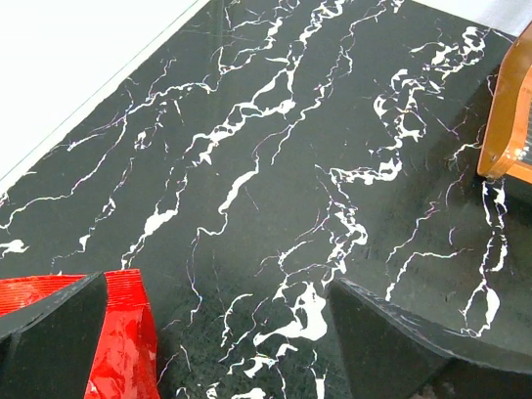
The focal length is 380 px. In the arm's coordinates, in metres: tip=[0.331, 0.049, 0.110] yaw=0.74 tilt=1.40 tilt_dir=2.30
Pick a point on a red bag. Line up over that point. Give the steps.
Red bag: pixel (121, 396)
Where the gripper would land: (210, 351)
Gap right in the image ≈ -0.040 m
Gap up in the image ≈ -0.035 m
Image right, in the arm's axes = (cos(yaw), sin(yaw)) = (cos(0.74), sin(0.74)) = (0.738, 0.674)
Image up, in the arm's axes = (-sin(yaw), cos(yaw)) = (-0.674, 0.738)
Move = gap right × image right + gap up × image up = -0.040 × (0.738, 0.674) + (-0.035) × (-0.674, 0.738) = (-0.006, -0.053) m
Target = tip + move = (0.331, 0.049) + (-0.006, -0.053) = (0.325, -0.004) m
Length of the move = √((-0.006)² + (-0.053)²) = 0.053 m
Already lined up (within 0.02 m)? 0.053 ≥ 0.02, so no
